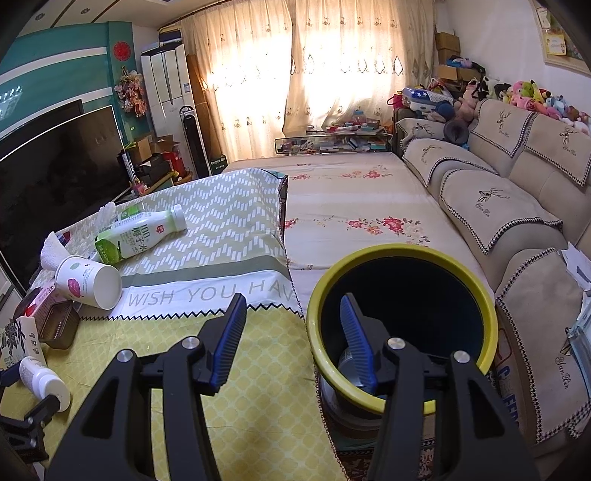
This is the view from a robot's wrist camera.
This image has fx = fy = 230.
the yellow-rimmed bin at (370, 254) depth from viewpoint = 0.3 meters
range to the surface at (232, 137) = 2.6 meters
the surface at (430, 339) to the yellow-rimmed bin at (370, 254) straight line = 0.2 meters
